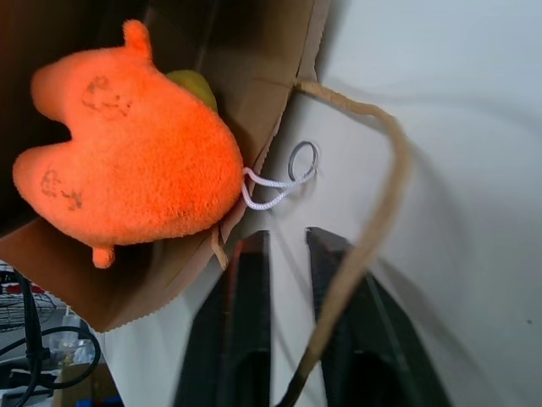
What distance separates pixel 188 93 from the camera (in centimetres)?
13.0

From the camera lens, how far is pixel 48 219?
13.1 centimetres

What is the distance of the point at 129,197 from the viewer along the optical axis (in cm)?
12.3

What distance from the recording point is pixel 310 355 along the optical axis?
0.07 metres

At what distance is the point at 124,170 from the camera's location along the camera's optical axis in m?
0.12

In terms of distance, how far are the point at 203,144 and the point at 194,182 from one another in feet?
0.05

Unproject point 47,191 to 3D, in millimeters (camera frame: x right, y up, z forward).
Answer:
(-83, 4, 126)

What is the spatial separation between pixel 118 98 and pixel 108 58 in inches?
0.70

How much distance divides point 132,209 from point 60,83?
0.06 metres

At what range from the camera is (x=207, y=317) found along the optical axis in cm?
6.8

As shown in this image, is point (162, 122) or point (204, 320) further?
point (162, 122)

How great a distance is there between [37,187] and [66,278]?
0.170 ft

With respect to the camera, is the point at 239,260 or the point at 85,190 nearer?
the point at 239,260

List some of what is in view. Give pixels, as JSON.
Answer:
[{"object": "yellow plush toy", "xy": [193, 85]}]

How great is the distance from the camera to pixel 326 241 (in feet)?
0.28

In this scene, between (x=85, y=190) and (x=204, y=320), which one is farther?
(x=85, y=190)

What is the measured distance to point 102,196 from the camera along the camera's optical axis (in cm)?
12.3

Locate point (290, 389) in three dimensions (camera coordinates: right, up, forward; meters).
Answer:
(0.006, -0.044, 0.078)
